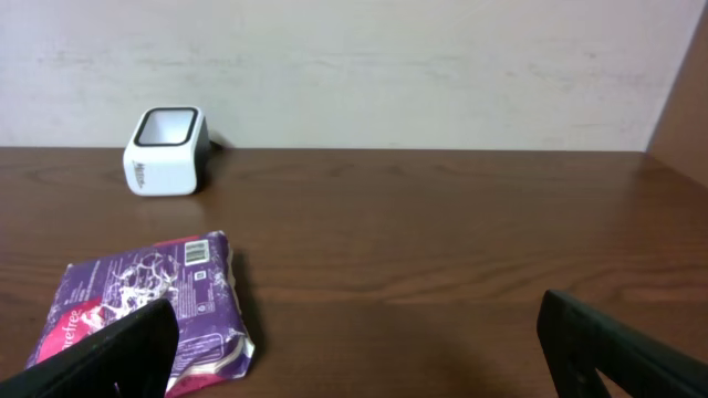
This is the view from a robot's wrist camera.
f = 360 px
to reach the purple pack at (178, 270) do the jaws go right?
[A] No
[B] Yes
[A] No
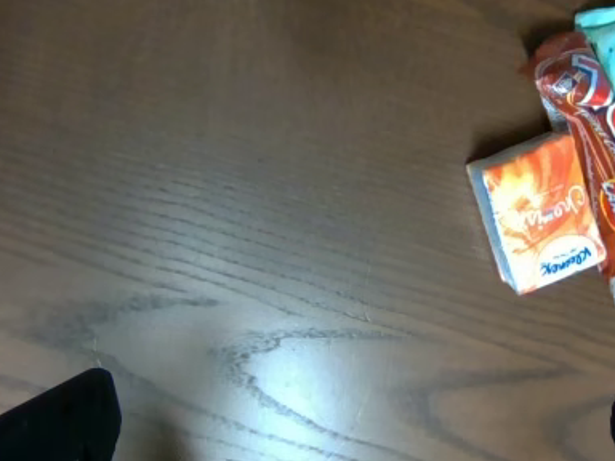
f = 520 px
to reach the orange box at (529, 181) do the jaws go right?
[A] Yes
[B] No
[A] Yes
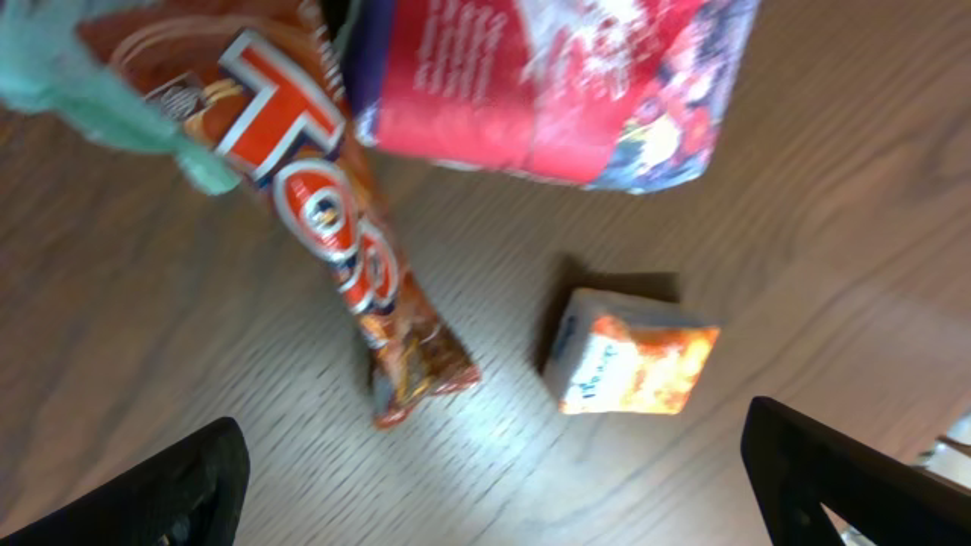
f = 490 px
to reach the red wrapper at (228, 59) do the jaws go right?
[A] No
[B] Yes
[A] No
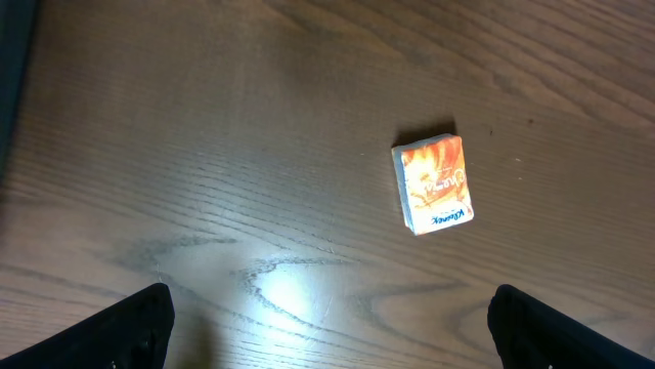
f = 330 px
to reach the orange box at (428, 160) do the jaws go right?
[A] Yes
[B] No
[A] Yes
